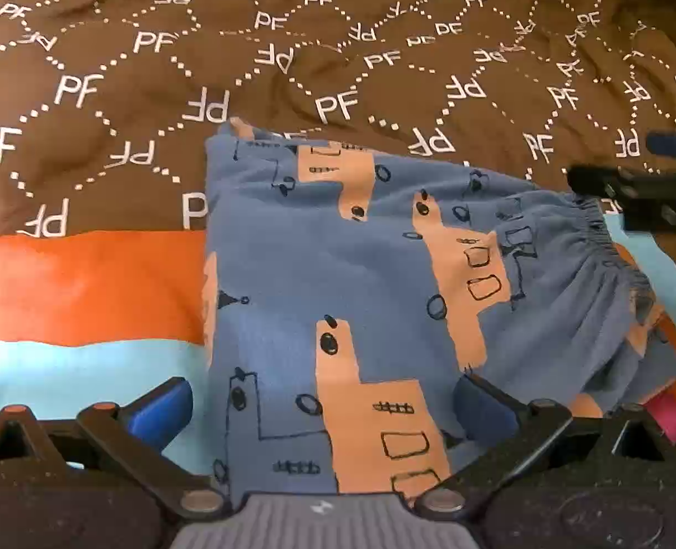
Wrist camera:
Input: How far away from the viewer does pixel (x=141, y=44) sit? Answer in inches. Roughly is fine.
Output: 10 inches
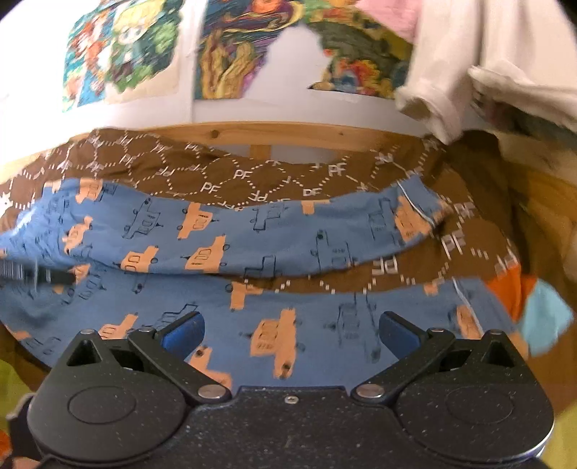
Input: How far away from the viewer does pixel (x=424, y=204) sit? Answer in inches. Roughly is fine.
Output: 13 inches
